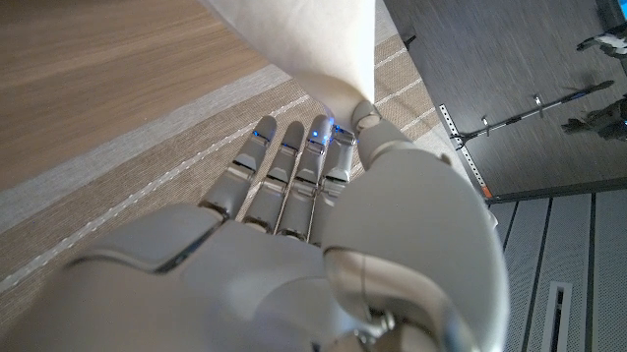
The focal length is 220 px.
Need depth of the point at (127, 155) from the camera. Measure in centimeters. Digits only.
36.6
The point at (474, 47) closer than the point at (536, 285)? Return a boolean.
False
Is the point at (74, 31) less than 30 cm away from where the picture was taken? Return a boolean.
True
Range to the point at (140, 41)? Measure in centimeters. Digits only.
23.6
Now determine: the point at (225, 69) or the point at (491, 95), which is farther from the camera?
point at (491, 95)
